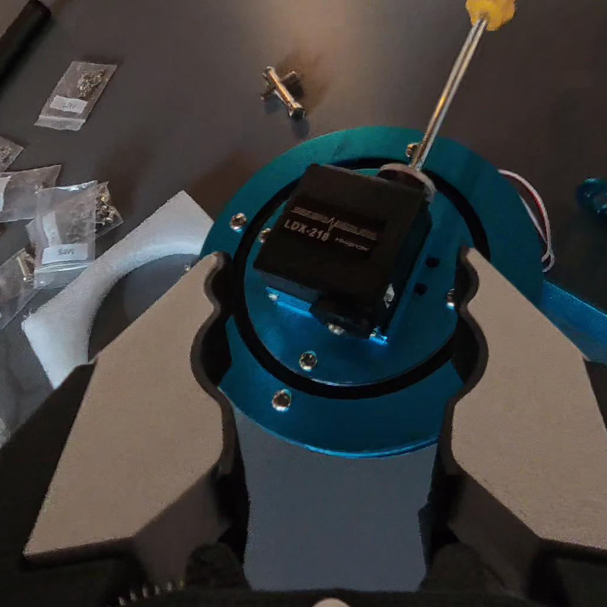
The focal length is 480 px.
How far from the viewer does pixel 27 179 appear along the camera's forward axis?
13.56 inches

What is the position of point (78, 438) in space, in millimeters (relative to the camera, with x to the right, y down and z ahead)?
(-35, 21, 80)

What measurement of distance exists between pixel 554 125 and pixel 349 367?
0.19 metres

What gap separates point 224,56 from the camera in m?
0.34

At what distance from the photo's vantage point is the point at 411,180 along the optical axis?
0.15 meters

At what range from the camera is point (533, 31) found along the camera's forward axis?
27.0 cm

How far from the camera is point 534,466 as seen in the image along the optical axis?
0.225 ft

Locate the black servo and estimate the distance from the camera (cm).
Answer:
(334, 243), 13.6 cm

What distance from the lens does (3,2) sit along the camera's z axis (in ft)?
1.45

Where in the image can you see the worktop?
(176, 21)

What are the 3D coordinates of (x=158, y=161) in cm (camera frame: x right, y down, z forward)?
(-9.0, -9.1, 31.7)

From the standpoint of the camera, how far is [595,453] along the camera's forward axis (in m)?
0.07

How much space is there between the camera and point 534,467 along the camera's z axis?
6.8cm

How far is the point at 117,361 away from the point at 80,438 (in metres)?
0.02
